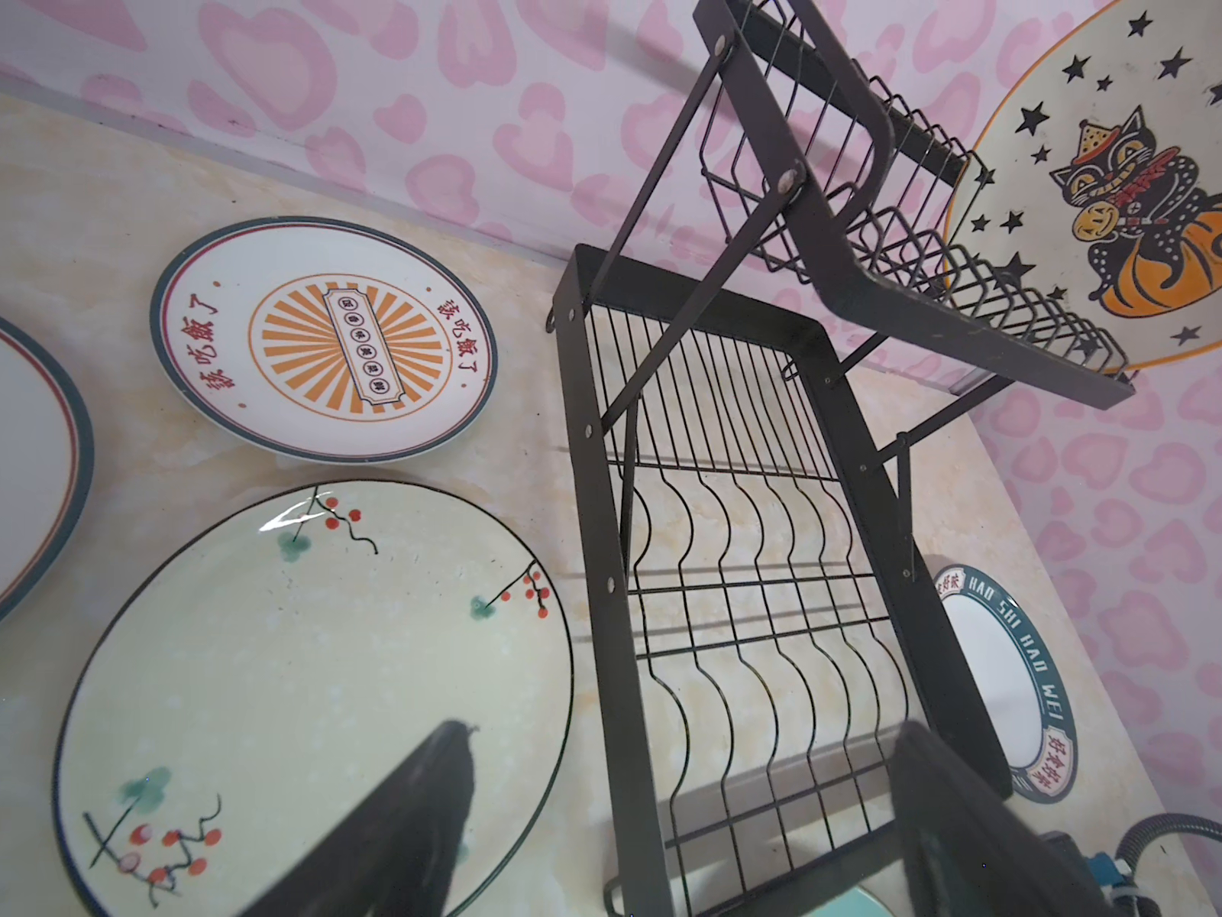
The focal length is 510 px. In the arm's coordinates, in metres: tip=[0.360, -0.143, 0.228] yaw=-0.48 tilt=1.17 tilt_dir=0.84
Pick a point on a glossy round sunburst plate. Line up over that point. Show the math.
Glossy round sunburst plate: at (321, 338)
Spot straight below the gripper: (444, 826)
Offset right in the picture ≈ -0.134 m
Offset up in the picture ≈ 0.237 m
Picture right, in the arm's axes = (cos(yaw), sin(yaw)) = (cos(-0.48), sin(-0.48)) = (0.887, -0.462)
Picture up, in the arm's axes = (-sin(yaw), cos(yaw)) = (0.462, 0.887)
Move = offset right * picture right + offset up * picture up = -0.134 * (0.887, -0.462) + 0.237 * (0.462, 0.887) = (-0.009, 0.272) m
Target = tip + move = (0.360, -0.143) + (-0.009, 0.272) = (0.351, 0.129) m
Length of the move = sqrt((-0.009)^2 + 0.272^2) = 0.272 m
Lined up before the move (within 0.02 m)? 0.272 >= 0.02, so no
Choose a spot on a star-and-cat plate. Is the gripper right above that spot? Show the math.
Star-and-cat plate: at (1207, 144)
Spot straight below the gripper: (444, 826)
Offset right in the picture ≈ 0.270 m
Offset up in the picture ≈ 0.279 m
Picture right, in the arm's axes = (cos(yaw), sin(yaw)) = (cos(-0.48), sin(-0.48)) = (0.887, -0.462)
Picture up, in the arm's axes = (-sin(yaw), cos(yaw)) = (0.462, 0.887)
Move = offset right * picture right + offset up * picture up = 0.270 * (0.887, -0.462) + 0.279 * (0.462, 0.887) = (0.368, 0.123) m
Target = tip + move = (0.360, -0.143) + (0.368, 0.123) = (0.728, -0.020) m
Length of the move = sqrt(0.368^2 + 0.123^2) = 0.388 m
Lined up (within 0.02 m)? 0.388 >= 0.02, so no
